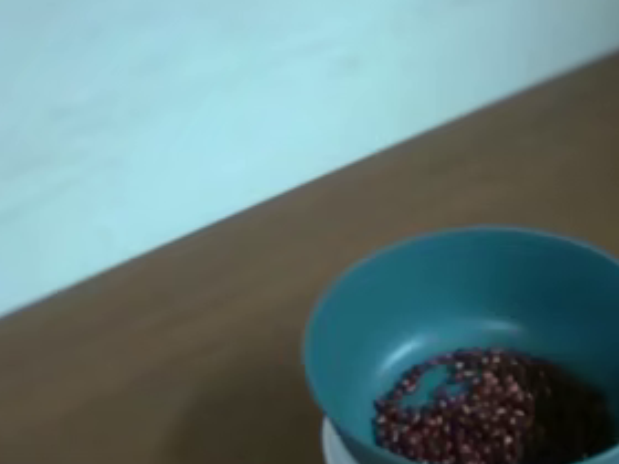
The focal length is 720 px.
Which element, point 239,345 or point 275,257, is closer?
point 239,345

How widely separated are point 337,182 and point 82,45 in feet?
0.87

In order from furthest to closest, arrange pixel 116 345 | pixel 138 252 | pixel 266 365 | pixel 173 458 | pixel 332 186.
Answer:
1. pixel 332 186
2. pixel 138 252
3. pixel 116 345
4. pixel 266 365
5. pixel 173 458

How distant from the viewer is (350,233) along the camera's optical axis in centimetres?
61.7

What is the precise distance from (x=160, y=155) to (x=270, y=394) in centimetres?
24.7

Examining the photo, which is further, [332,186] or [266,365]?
[332,186]

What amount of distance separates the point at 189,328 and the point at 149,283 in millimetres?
81

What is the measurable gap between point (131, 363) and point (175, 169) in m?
0.19

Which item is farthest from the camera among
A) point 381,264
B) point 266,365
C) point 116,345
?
point 116,345

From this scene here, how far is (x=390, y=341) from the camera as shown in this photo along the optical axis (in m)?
0.41

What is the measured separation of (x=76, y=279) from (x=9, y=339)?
7.9 cm

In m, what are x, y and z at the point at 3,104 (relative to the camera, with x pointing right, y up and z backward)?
(-0.231, 0.095, -0.532)

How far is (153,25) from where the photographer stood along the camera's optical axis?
22.29 inches

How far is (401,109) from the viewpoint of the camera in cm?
72.1

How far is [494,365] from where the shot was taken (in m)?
0.40

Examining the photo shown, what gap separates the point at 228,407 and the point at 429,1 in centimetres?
43.1

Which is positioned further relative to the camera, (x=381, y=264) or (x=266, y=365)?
(x=266, y=365)

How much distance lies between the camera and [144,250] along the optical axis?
0.64m

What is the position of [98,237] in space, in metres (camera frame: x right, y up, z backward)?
(-0.184, -0.005, -0.613)

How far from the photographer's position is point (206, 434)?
17.67 inches

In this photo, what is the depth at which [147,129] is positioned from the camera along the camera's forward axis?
0.60m

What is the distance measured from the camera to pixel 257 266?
23.50 inches

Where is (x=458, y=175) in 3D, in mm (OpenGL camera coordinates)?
(135, 51, -670)
